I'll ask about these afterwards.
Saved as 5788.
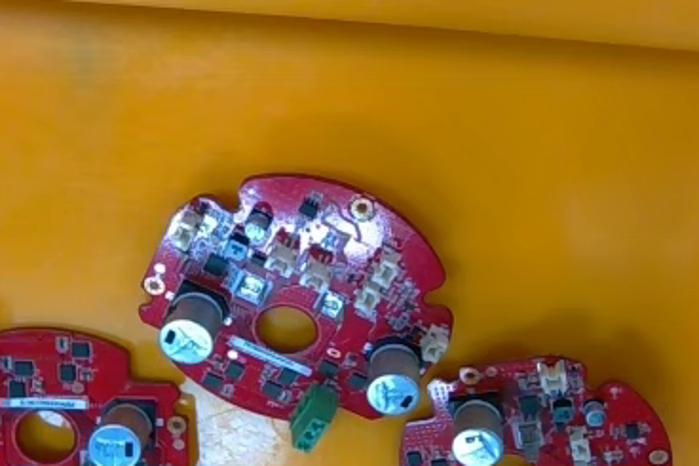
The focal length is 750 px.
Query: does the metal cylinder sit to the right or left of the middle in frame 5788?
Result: left
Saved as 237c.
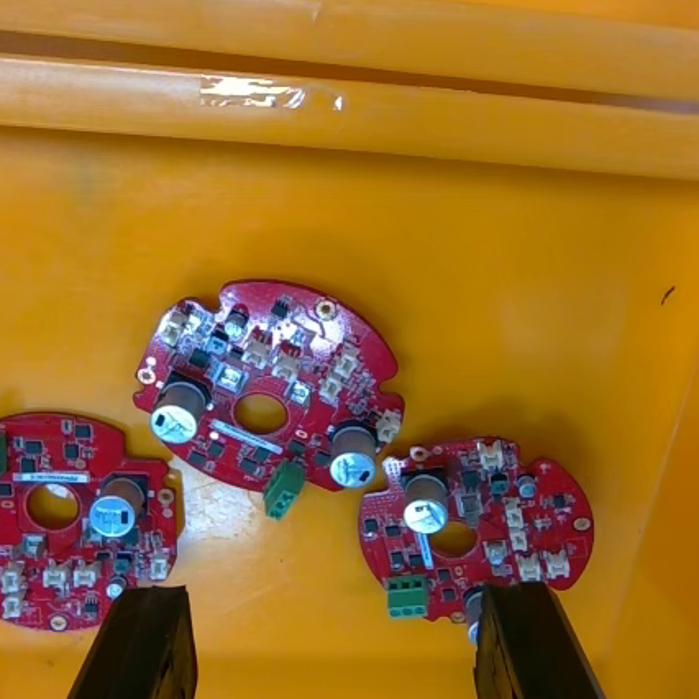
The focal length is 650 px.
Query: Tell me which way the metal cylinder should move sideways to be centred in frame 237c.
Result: right
